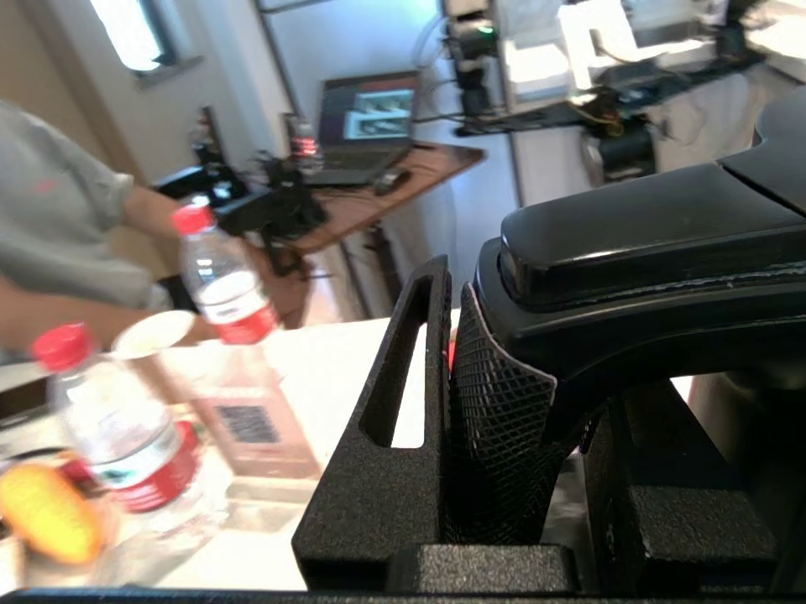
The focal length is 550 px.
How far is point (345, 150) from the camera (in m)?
1.472
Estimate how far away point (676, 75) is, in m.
1.282
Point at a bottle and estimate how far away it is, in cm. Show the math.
Position in the image: (222, 282)
Edges: (190, 291), (248, 259)
Size in the image = √((248 - 190)² + (291 - 259)²) = 66 px
Actual size ≈ 6.4 cm
Distance = focal length · actual size / size in the image = 550 · 6.4 / 66 = 53.3 cm
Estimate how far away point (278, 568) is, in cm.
42.0
